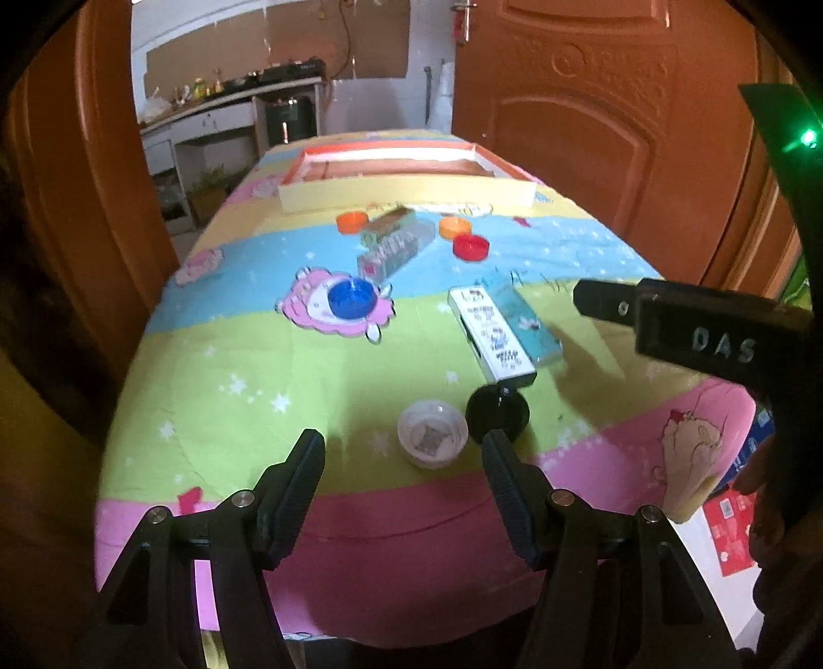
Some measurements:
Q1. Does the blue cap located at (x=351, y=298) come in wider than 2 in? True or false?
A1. False.

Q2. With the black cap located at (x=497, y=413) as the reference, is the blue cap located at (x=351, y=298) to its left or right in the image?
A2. Left.

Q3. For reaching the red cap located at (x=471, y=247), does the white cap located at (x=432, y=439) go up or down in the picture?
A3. Up.

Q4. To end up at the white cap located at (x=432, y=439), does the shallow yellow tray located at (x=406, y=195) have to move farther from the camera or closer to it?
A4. Closer.

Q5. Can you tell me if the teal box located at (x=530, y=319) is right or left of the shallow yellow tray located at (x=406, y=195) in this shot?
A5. Right.

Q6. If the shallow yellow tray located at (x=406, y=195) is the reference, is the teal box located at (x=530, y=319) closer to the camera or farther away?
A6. Closer.

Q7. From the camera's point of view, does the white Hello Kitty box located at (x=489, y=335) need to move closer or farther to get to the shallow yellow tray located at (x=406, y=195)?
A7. Farther.

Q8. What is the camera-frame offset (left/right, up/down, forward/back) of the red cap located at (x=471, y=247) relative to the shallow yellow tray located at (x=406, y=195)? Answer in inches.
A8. Right: 2.1 in; down: 3.3 in; back: 2.8 in.

